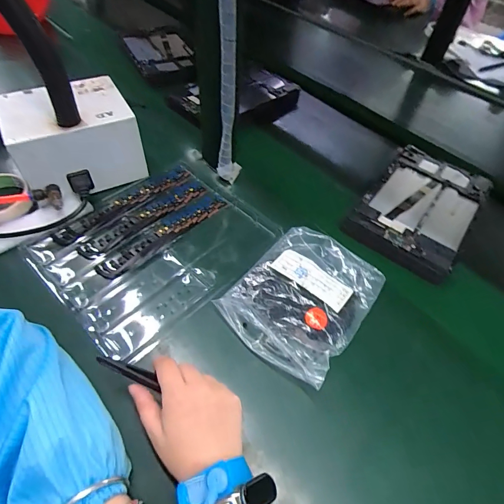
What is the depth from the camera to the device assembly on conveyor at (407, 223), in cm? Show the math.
Edge pixels: (343, 219), (451, 270)
Real size across the line of sight ≈ 18.1 cm
Size in pixels = √((451 − 343)² + (270 − 219)²) = 119 px
Focal length ≈ 340 px
Depth = focal length × real size / size in pixels = 340 × 18.1 / 119 = 51.7 cm
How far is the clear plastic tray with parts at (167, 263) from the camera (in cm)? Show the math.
Edge pixels: (98, 349), (265, 216)
Real size across the line of sight ≈ 28.5 cm
Size in pixels = √((265 − 98)² + (349 − 216)²) = 213 px
Depth = focal length × real size / size in pixels = 340 × 28.5 / 213 = 45.5 cm
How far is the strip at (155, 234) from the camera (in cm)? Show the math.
Edge pixels: (102, 276), (216, 196)
Real size across the line of sight ≈ 18.7 cm
Size in pixels = √((216 − 102)² + (276 − 196)²) = 139 px
Depth = focal length × real size / size in pixels = 340 × 18.7 / 139 = 45.7 cm
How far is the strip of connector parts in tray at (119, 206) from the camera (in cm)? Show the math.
Edge pixels: (54, 241), (183, 168)
Real size across the line of sight ≈ 21.4 cm
Size in pixels = √((183 − 54)² + (241 − 168)²) = 148 px
Depth = focal length × real size / size in pixels = 340 × 21.4 / 148 = 49.2 cm
